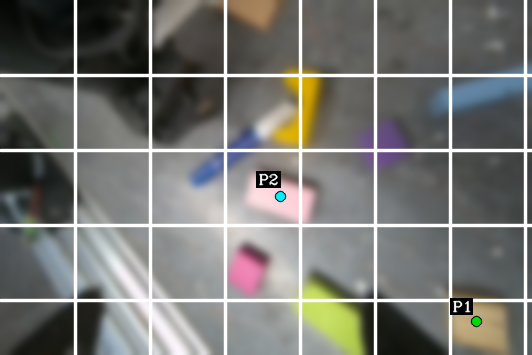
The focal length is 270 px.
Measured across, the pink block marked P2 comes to 1 inch.
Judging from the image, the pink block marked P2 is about 2 inches long.
